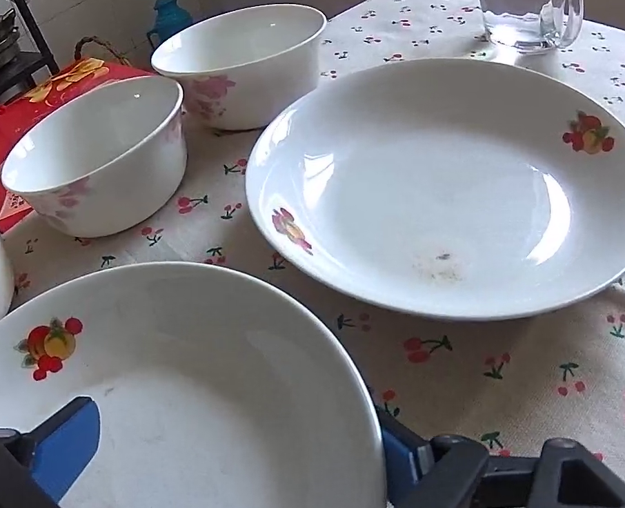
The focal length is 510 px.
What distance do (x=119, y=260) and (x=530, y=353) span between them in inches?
7.86

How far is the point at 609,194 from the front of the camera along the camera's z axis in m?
0.203

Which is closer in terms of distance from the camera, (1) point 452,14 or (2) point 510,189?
(2) point 510,189

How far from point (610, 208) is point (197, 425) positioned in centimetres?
18.9

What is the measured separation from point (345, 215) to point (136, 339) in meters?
0.116

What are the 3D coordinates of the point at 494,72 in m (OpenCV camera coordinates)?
(0.103, -0.100, 0.260)

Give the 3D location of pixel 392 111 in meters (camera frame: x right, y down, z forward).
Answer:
(0.045, -0.078, 0.275)

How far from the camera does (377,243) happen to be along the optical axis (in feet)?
0.742

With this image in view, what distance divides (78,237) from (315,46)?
0.172 meters

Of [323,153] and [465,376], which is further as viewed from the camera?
[323,153]

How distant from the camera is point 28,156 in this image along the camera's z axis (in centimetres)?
26.7

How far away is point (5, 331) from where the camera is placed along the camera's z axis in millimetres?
165

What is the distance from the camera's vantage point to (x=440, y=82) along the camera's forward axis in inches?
10.61

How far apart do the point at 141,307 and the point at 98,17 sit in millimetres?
1680

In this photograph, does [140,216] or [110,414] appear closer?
[110,414]

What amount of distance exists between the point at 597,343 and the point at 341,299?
10.6 centimetres

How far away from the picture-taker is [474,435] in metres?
0.157

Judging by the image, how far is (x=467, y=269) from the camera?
20.7cm

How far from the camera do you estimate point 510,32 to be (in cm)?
33.3

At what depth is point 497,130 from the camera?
0.261 meters

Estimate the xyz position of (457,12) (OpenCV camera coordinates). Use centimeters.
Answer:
(13.3, -21.0, 40.3)

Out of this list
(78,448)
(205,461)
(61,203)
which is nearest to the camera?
(78,448)

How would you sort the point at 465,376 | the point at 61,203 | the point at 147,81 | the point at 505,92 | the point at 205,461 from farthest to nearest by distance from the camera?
the point at 147,81 > the point at 505,92 > the point at 61,203 > the point at 465,376 > the point at 205,461
